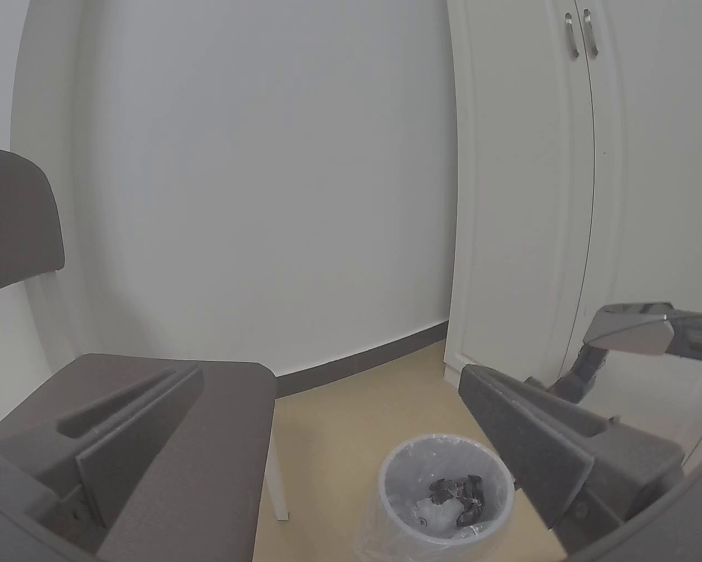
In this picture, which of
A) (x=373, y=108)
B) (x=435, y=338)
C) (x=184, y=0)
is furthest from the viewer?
(x=435, y=338)

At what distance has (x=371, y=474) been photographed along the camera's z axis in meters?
0.69

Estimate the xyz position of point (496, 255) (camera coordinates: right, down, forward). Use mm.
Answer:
(408, -60, 753)

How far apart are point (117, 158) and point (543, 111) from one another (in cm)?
104.6

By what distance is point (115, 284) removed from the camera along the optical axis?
1.986 feet

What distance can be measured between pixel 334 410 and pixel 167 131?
95.7cm

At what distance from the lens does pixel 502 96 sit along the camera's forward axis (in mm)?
597

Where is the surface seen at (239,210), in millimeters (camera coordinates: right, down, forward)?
(-301, -186, 718)

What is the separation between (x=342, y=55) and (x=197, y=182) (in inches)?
23.29

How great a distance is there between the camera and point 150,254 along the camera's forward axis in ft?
2.08

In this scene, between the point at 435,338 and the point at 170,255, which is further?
the point at 435,338

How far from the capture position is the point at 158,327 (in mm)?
695

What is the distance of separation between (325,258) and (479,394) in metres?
0.82

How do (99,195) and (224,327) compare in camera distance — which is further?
(224,327)

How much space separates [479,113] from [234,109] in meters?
0.68

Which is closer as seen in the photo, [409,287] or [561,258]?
[561,258]

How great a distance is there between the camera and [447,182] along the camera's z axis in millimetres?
1070

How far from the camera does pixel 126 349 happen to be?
0.66 metres

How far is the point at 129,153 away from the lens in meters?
0.53

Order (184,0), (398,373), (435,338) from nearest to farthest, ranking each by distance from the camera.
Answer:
(184,0)
(398,373)
(435,338)

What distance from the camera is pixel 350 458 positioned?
2.427 ft

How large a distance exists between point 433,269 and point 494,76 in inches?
29.28

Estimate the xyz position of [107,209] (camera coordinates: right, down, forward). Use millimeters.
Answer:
(-603, -155, 544)
